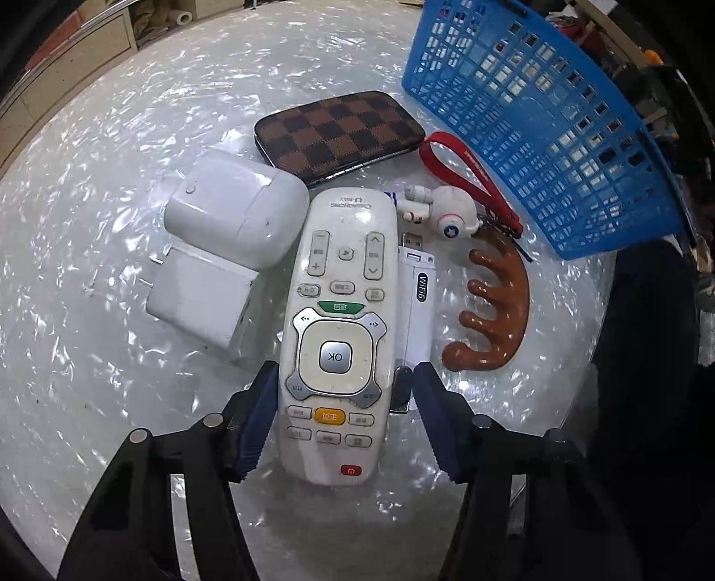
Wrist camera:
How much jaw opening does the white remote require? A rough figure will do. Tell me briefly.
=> roughly 4 centimetres
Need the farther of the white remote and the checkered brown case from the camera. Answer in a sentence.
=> The checkered brown case is farther.
